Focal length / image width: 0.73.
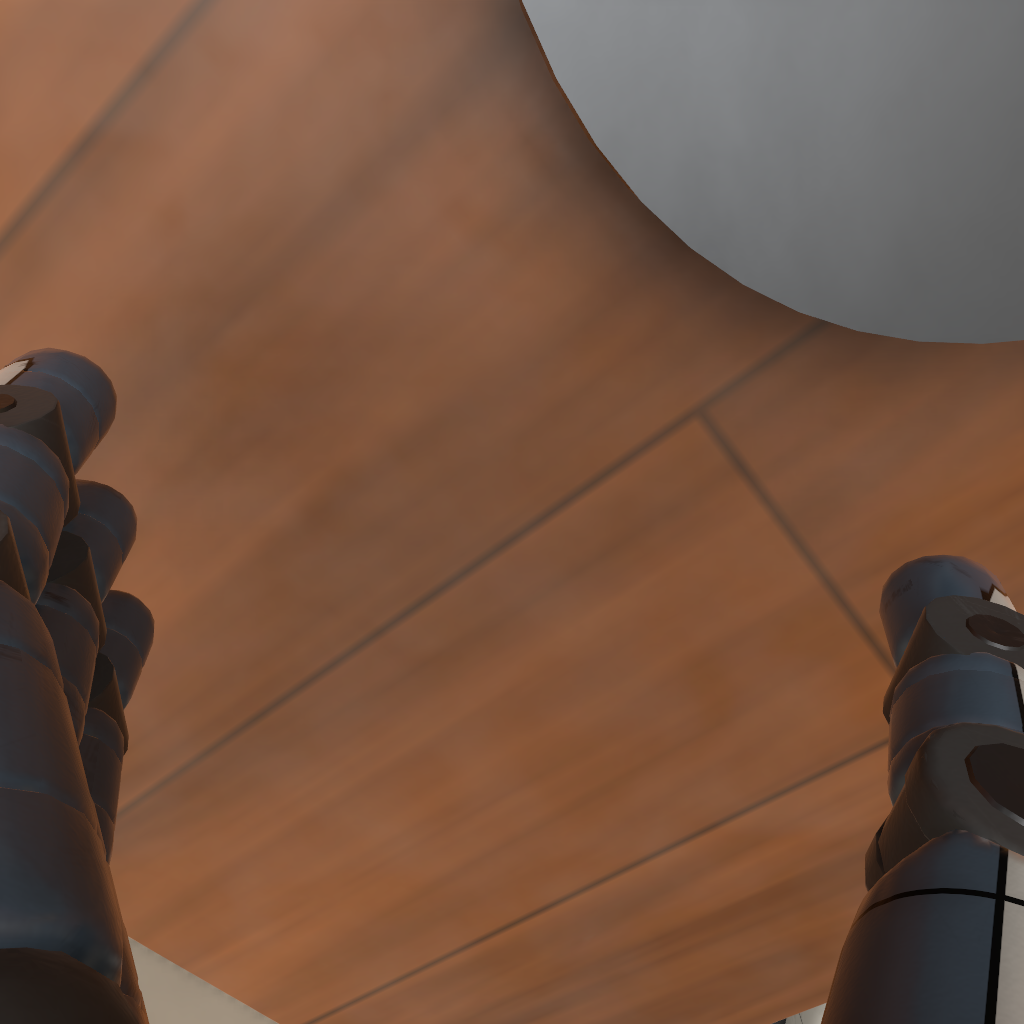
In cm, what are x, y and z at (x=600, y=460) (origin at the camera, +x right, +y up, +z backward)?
(2.1, 1.2, -17.6)

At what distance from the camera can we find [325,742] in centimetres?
22.1

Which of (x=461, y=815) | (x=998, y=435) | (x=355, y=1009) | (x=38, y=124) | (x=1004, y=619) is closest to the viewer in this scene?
(x=1004, y=619)

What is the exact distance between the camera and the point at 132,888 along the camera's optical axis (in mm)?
256

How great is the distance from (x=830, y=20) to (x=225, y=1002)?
1718 millimetres

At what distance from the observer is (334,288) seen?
158 mm

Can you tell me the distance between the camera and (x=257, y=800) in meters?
0.234

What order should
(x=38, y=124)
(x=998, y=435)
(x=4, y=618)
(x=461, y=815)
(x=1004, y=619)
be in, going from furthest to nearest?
(x=461, y=815) → (x=998, y=435) → (x=38, y=124) → (x=1004, y=619) → (x=4, y=618)

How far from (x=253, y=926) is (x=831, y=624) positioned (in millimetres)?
220

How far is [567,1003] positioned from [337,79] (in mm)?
307

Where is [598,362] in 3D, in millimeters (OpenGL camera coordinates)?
(19, 32, -165)

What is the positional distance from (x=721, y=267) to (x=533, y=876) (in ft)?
0.664

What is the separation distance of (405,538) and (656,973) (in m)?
0.199

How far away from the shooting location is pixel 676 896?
25.3cm

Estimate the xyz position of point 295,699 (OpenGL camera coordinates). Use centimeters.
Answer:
(-6.1, -5.3, -21.3)

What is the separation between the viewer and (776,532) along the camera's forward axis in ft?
0.606

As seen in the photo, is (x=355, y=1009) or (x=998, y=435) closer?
(x=998, y=435)

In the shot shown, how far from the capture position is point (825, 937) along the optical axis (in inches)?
10.35

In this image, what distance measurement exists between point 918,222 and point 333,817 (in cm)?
22.0

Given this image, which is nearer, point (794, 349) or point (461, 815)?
point (794, 349)

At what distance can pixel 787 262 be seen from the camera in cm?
13.3

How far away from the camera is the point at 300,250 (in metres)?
0.154

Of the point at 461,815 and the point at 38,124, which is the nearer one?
the point at 38,124
